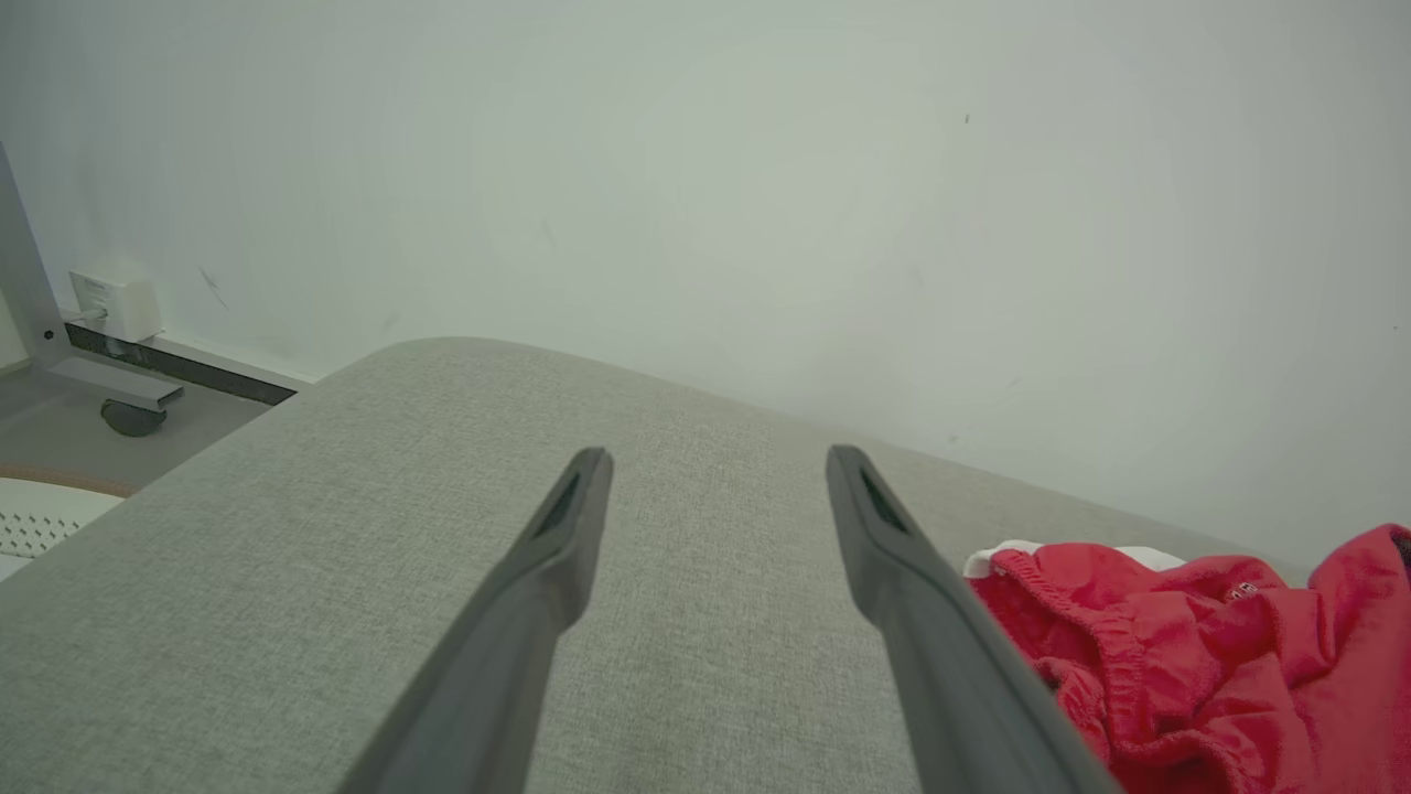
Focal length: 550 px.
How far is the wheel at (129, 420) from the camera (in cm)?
71.8
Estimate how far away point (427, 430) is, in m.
0.30
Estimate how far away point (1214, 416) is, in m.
0.64
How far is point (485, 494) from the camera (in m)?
0.26
